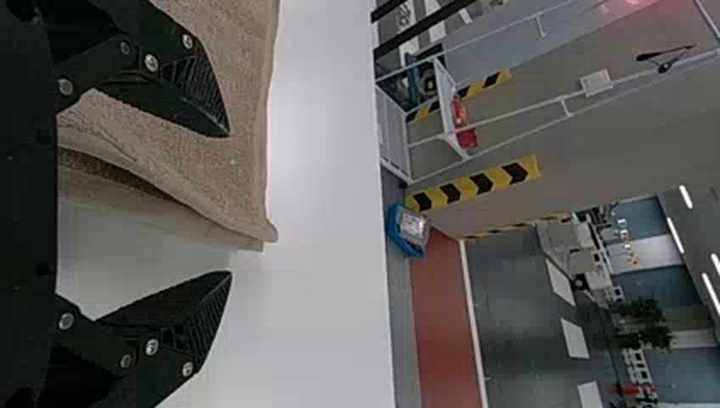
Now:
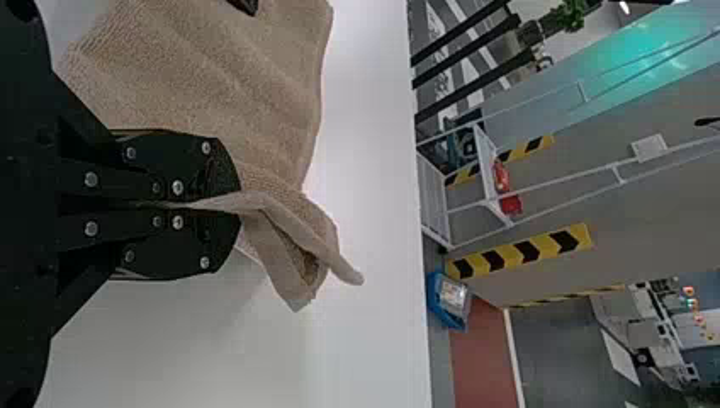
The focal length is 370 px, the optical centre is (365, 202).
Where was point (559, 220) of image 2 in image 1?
[511, 152]
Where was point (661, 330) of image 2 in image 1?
[596, 258]
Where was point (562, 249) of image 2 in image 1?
[513, 180]
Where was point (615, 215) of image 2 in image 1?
[561, 146]
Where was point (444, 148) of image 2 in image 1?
[405, 85]
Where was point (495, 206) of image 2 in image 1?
[452, 140]
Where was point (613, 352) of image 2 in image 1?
[554, 278]
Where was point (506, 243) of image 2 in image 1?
[463, 176]
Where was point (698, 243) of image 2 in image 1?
[630, 172]
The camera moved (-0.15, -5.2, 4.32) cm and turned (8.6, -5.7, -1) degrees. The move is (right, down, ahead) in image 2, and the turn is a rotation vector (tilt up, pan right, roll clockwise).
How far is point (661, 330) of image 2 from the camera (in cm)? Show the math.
Same point in image 1: (596, 258)
Lens distortion: small
Corrected for the turn = (596, 258) rotated by (-8.6, 5.7, 1) degrees = (659, 328)
Parallax in x = 659 - 661 = -2 px, too small to triangulate
Estimated depth ≈ 664.2 cm
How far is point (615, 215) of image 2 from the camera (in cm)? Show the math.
Same point in image 1: (561, 146)
Lens distortion: small
Corrected for the turn = (561, 146) rotated by (-8.6, 5.7, 1) degrees = (609, 204)
Parallax in y = 204 - 215 = -11 px
Pixels from centre = 204 - 202 = 2 px
Depth = (focal length · move down - pixels from centre · move ahead) / parallax = (370 · (-5.2) - 2 · 4.32) / (-11) = (-1924 - 8.64) / (-11) = -1932.64 / (-11) = 175.7 cm
